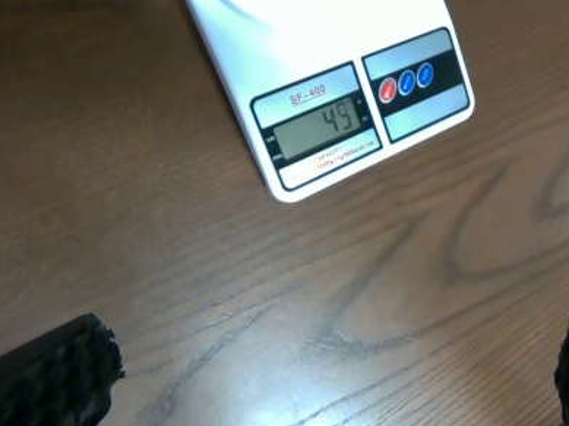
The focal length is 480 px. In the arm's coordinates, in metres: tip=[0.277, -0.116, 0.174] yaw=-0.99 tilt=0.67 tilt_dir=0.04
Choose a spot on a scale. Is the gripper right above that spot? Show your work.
Scale: pixel (335, 54)
Spot straight below the gripper: (216, 273)
Gap right in the picture ~ 0.060 m
Gap up in the picture ~ 0.124 m
Picture right, in the arm's axes = (cos(yaw), sin(yaw)) = (cos(-0.99), sin(-0.99)) = (0.549, -0.836)
Picture up, in the arm's axes = (-sin(yaw), cos(yaw)) = (0.836, 0.549)
Move = gap right * picture right + gap up * picture up = 0.060 * (0.549, -0.836) + 0.124 * (0.836, 0.549) = (0.137, 0.018) m
Goal = tip + move = (0.277, -0.116) + (0.137, 0.018) = (0.414, -0.098) m
Length of the move = sqrt(0.137**2 + 0.018**2) = 0.138 m
Lined up (within 0.02 m)? 0.138 >= 0.02, so no
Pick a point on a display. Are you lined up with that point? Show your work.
Display: pixel (329, 122)
Spot straight below the gripper: (216, 273)
Gap right in the picture ~ 0.059 m
Gap up in the picture ~ 0.087 m
Picture right, in the arm's axes = (cos(yaw), sin(yaw)) = (cos(-0.99), sin(-0.99)) = (0.549, -0.836)
Picture up, in the arm's axes = (-sin(yaw), cos(yaw)) = (0.836, 0.549)
Move = gap right * picture right + gap up * picture up = 0.059 * (0.549, -0.836) + 0.087 * (0.836, 0.549) = (0.105, -0.002) m
Goal = tip + move = (0.277, -0.116) + (0.105, -0.002) = (0.382, -0.118) m
Length of the move = sqrt(0.105**2 + (-0.002)**2) = 0.105 m
Lined up (within 0.02 m)? 0.105 >= 0.02, so no
